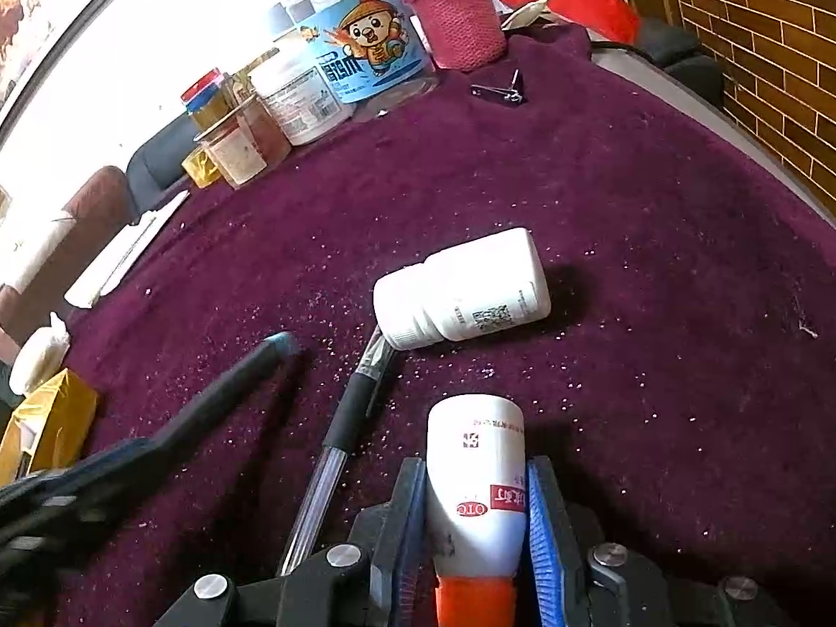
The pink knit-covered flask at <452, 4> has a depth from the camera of 0.31m.
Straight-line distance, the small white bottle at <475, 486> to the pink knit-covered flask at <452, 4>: 0.41m.
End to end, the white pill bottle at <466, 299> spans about 0.06m.
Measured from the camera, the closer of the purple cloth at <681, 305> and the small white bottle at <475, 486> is the small white bottle.
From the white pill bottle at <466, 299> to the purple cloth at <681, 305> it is 0.07m.
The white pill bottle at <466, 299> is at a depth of 0.15m.
